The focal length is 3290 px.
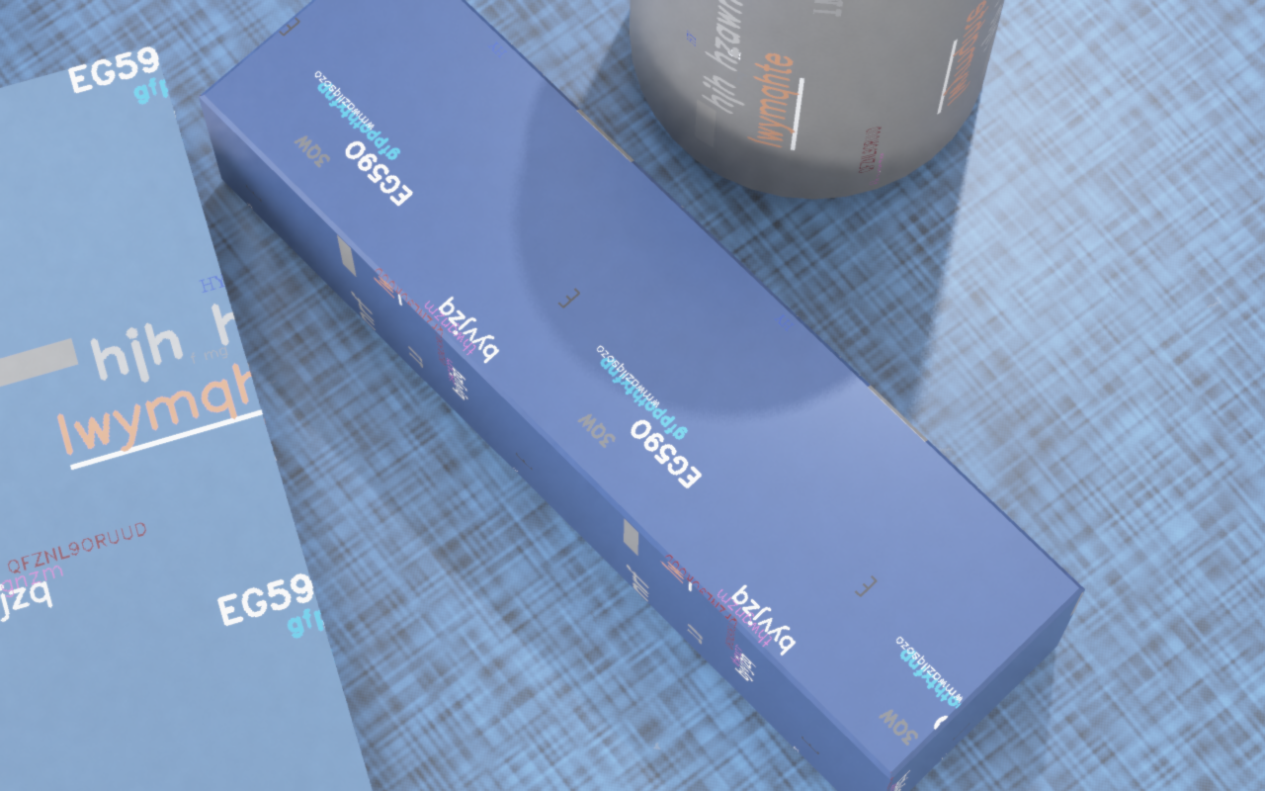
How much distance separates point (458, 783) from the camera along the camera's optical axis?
58.2 cm

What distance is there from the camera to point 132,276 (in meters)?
0.585

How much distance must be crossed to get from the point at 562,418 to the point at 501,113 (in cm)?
5.8

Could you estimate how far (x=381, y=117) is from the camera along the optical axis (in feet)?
1.912

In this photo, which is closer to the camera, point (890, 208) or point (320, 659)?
point (320, 659)

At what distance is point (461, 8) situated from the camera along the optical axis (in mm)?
590

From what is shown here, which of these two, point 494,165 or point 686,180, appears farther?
point 686,180

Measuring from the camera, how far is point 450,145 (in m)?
0.581

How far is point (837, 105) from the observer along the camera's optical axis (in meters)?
0.574

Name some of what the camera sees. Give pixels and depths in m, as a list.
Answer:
- box (641, 382): 0.567 m

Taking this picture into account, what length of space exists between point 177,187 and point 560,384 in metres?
0.082

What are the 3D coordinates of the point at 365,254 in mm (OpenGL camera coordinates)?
(-47, 25, -574)

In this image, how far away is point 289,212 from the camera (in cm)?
59.4

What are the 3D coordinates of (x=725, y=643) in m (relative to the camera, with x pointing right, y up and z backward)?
(0.016, -0.043, -0.567)

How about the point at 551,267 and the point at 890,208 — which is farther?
the point at 890,208

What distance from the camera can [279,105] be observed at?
0.583 metres

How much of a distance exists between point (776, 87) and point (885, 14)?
0.112ft
